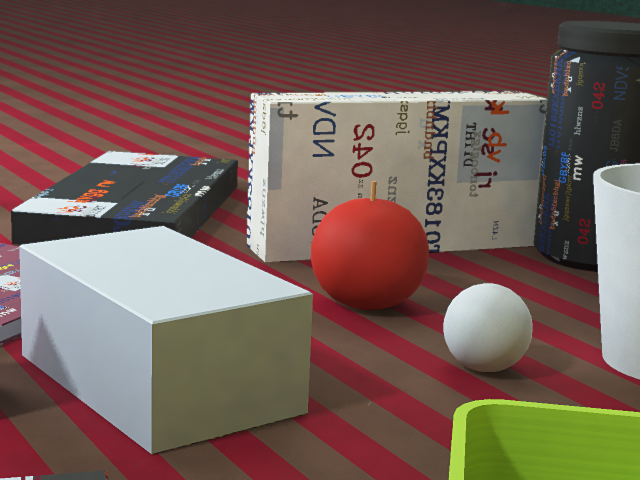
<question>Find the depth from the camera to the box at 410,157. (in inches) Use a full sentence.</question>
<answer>From the lens, the box at 410,157 is about 27.1 inches away.</answer>
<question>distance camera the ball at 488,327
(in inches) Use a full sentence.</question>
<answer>From the lens, the ball at 488,327 is about 19.7 inches away.</answer>
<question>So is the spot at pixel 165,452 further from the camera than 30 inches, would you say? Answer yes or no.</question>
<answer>no</answer>
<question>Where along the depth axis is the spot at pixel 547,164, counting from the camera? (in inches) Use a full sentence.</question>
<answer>The depth at the spot at pixel 547,164 is 27.3 inches.</answer>
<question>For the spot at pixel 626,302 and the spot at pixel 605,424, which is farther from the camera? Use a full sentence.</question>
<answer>Comparing how far the spot at pixel 626,302 and the spot at pixel 605,424 are from the camera, the farther is the spot at pixel 626,302.</answer>
